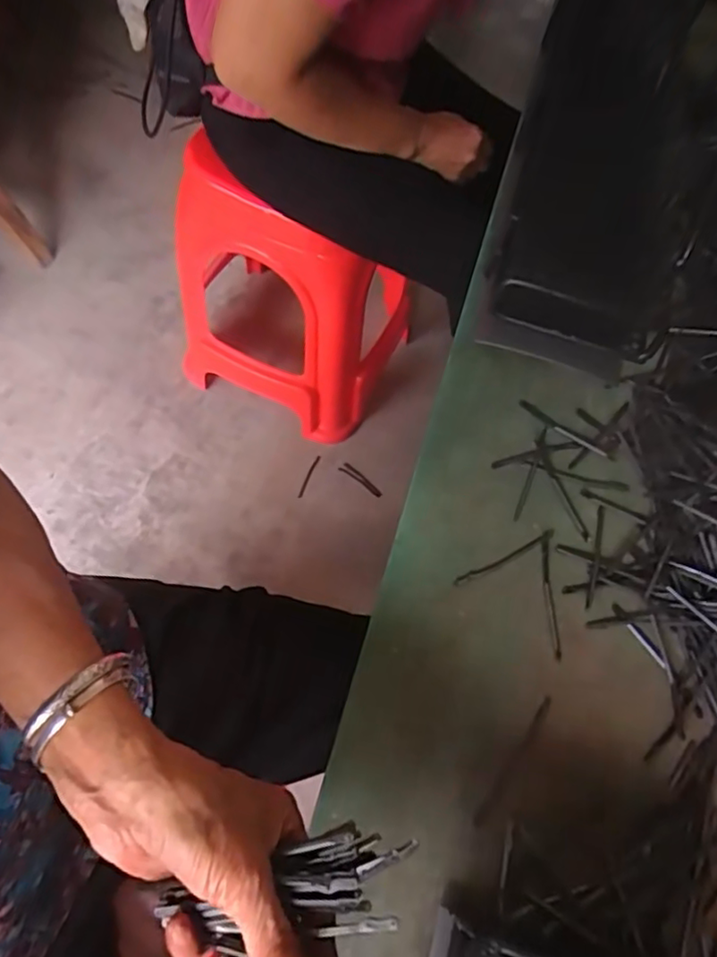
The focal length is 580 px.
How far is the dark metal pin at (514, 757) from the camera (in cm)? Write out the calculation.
Endpoints: (551, 702), (476, 826)
True size ≈ 10.0 cm
Apparent size = √((551 − 476)² + (826 − 702)²) = 145 px
Distance from the camera = focal length × true size ÷ apparent size = 580 × 10.0 ÷ 145 = 40.0 cm
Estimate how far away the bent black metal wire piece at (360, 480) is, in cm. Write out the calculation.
Endpoints: (341, 465), (382, 495)
True size ≈ 9.8 cm
Apparent size = √((382 − 341)² + (495 − 465)²) = 51 px
Distance from the camera = focal length × true size ÷ apparent size = 580 × 9.8 ÷ 51 = 111.5 cm
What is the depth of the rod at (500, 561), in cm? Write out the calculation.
Endpoints: (454, 585), (552, 534)
True size ≈ 8.9 cm
Apparent size = √((552 − 454)² + (585 − 534)²) = 110 px
Distance from the camera = focal length × true size ÷ apparent size = 580 × 8.9 ÷ 110 = 46.9 cm
